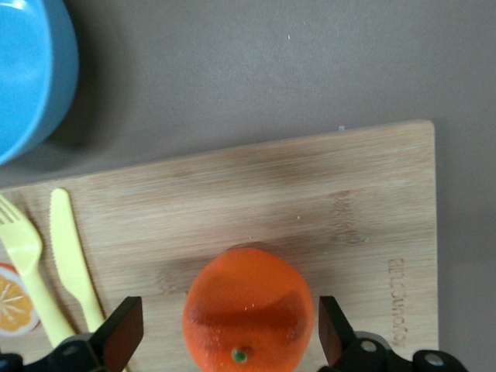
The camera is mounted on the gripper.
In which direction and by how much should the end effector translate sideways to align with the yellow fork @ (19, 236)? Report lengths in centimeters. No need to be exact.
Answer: I'd say 14 centimeters left.
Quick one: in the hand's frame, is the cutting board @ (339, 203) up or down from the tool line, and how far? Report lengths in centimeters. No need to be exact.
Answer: Go 5 centimeters up.
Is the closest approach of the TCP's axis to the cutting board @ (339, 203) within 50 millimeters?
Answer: no
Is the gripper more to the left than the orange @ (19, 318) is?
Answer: no
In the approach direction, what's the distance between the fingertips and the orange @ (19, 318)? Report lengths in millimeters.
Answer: About 49 millimeters.
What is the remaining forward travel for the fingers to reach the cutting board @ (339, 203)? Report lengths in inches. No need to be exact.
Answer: About 1 inch along the axis.
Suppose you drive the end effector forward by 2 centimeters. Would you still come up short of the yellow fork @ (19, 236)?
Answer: yes
